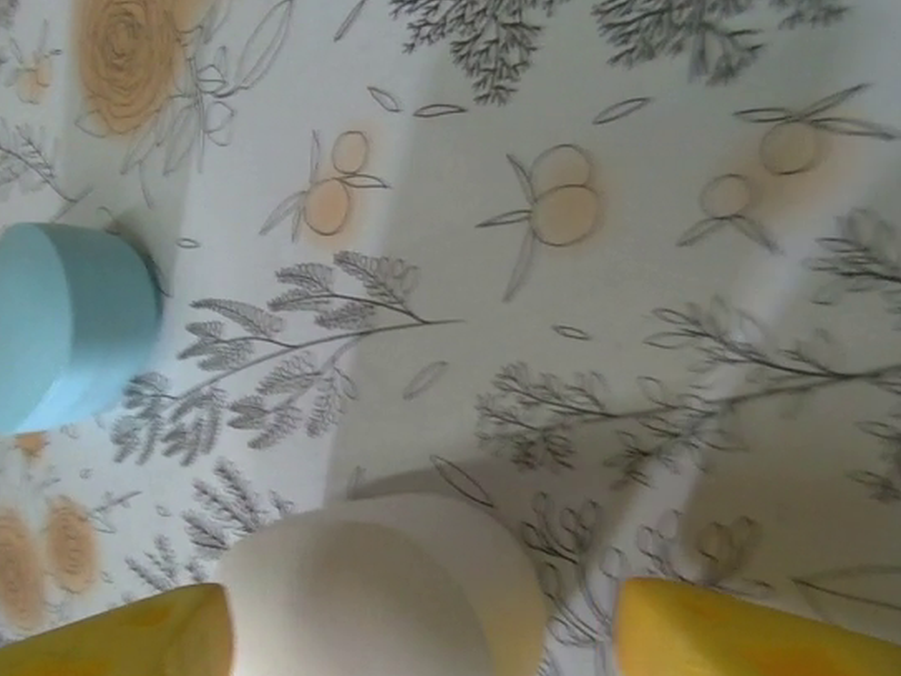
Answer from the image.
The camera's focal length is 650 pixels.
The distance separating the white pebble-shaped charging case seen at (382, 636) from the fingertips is 0.8 centimetres.
